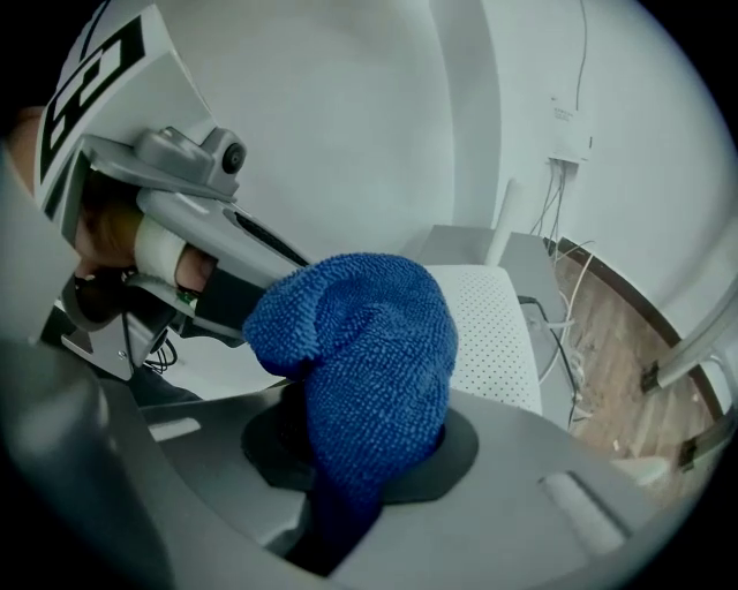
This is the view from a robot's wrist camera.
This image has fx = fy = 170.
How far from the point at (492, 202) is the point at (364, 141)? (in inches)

Around 10.7 inches

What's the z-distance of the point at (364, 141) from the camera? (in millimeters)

Around 234 millimeters

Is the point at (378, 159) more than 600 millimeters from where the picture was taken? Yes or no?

No

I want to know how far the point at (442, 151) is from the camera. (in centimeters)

Around 29.0 centimeters

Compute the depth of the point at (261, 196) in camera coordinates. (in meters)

Around 0.222 meters

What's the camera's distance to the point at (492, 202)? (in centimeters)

Around 28.7 centimeters

